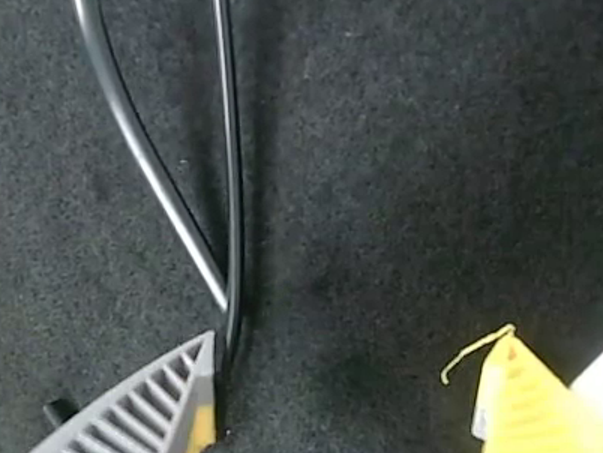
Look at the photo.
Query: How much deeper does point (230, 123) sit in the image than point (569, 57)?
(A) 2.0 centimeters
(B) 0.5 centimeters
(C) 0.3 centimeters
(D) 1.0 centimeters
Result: (A) 2.0 centimeters
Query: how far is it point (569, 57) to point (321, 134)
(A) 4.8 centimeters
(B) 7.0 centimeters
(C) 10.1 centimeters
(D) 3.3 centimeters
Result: (A) 4.8 centimeters
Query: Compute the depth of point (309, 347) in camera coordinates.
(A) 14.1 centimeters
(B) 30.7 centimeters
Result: (A) 14.1 centimeters
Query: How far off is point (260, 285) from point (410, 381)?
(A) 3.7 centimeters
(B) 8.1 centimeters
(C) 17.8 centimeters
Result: (A) 3.7 centimeters
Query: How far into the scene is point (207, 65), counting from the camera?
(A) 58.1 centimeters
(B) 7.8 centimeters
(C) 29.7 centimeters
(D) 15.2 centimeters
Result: (D) 15.2 centimeters
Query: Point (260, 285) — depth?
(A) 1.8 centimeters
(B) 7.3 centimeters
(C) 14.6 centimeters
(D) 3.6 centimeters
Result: (C) 14.6 centimeters
